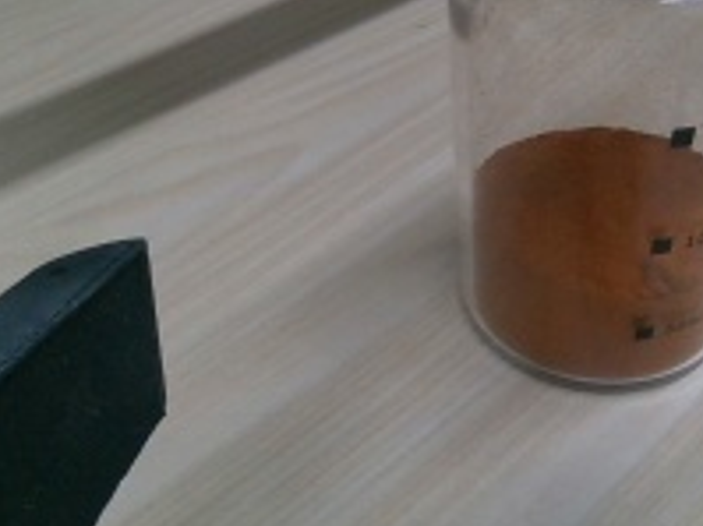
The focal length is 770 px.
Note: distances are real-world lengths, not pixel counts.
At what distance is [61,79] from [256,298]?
0.147m

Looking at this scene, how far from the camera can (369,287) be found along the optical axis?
19.1 centimetres

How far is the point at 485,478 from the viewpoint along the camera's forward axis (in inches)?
5.96

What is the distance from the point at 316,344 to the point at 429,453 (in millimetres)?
39

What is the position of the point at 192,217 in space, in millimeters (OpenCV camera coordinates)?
(-43, -13, 219)

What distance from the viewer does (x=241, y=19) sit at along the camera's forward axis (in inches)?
12.29

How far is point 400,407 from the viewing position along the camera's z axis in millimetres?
164

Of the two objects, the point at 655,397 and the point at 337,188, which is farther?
the point at 337,188

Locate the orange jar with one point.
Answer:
(619, 199)

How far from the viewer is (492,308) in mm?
170

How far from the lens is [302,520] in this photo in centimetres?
14.8

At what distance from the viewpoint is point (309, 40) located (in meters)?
0.294

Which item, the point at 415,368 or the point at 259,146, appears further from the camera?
the point at 259,146

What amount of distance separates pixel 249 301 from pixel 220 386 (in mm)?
26

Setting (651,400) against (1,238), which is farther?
(1,238)

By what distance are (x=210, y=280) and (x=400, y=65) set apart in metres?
0.119

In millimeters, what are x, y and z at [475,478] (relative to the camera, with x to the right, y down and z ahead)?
(25, 43, 152)

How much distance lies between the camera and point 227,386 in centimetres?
17.3
